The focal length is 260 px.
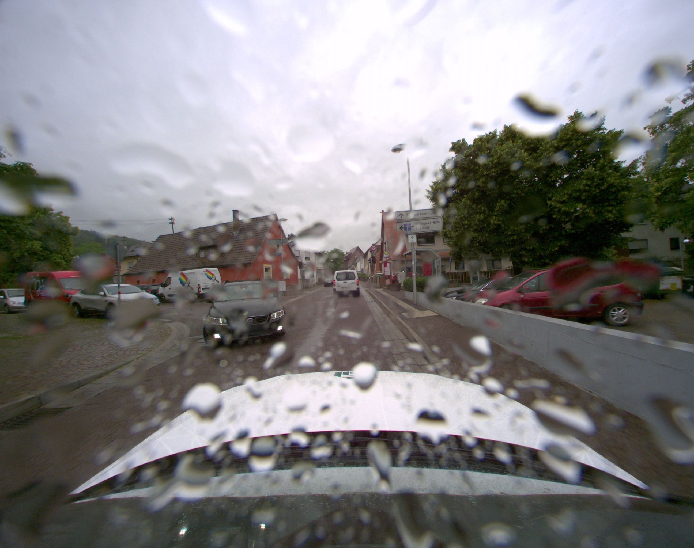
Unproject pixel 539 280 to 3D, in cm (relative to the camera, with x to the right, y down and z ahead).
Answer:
(523, 21, 723)

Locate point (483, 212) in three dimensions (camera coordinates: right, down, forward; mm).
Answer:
(6804, -3080, 13416)

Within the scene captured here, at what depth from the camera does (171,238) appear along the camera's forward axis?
105ft

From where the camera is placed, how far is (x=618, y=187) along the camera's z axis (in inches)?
408

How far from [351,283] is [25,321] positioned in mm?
15370

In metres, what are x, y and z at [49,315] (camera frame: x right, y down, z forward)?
(-15.77, 2.24, 13.55)

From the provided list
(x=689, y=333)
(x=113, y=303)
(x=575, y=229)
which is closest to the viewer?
(x=689, y=333)

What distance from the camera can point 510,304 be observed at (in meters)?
7.54

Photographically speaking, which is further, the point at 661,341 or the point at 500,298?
the point at 500,298

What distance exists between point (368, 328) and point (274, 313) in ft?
8.50

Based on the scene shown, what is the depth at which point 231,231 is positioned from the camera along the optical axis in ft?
90.2

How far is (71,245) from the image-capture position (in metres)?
38.9

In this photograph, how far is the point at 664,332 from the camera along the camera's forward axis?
19.1 feet

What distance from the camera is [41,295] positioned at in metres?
14.5

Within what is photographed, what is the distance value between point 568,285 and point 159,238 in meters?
40.5

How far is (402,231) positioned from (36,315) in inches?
775

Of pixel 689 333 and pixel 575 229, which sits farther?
pixel 575 229

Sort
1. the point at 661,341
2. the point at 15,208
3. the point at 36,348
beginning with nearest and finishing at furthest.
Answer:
the point at 661,341 → the point at 36,348 → the point at 15,208

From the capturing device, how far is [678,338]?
532 cm

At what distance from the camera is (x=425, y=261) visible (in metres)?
14.4

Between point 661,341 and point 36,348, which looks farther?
point 36,348

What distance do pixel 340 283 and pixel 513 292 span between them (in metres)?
10.8

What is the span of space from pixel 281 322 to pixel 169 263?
2843 centimetres
